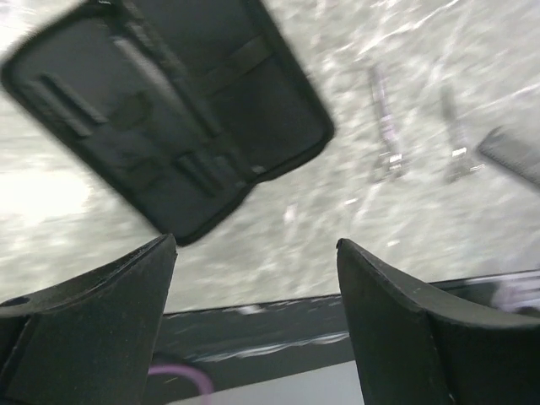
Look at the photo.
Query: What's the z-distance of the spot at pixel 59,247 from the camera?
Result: Measured from the camera, the spot at pixel 59,247 is 307 millimeters away.
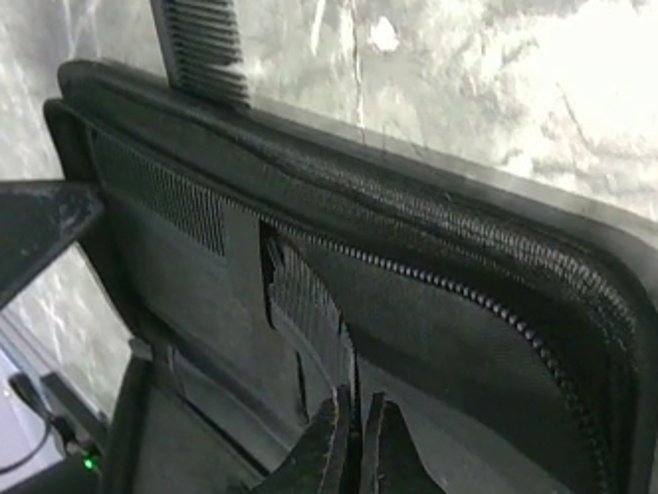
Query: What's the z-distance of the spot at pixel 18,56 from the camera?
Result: Measured from the camera, the spot at pixel 18,56 is 325 millimeters away.
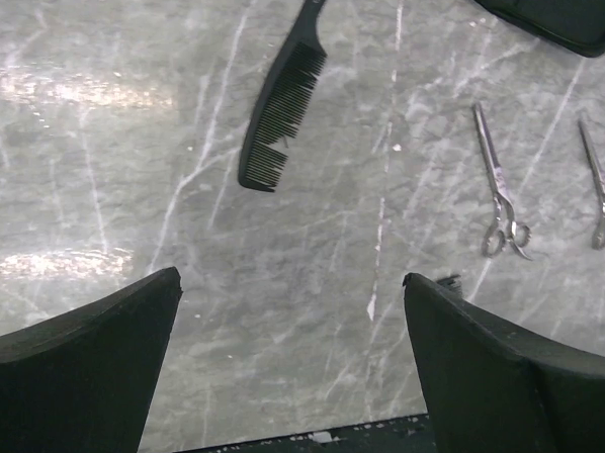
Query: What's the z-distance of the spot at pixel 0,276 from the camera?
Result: Measured from the camera, the spot at pixel 0,276 is 261 millimeters away.
